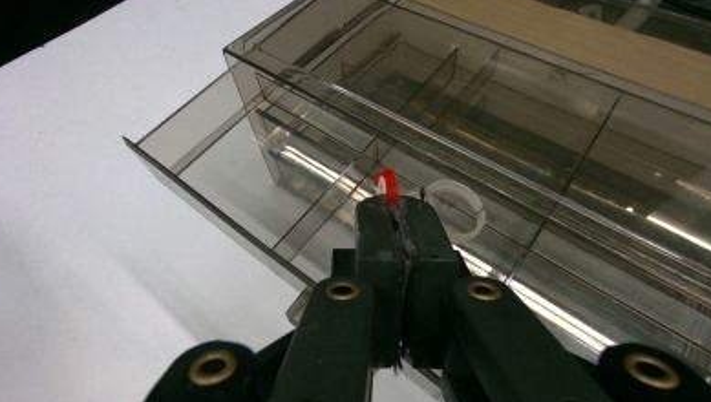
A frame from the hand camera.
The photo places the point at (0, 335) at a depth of 218mm.
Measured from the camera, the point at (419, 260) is 74mm away.
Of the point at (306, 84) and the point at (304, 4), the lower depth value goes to the point at (306, 84).
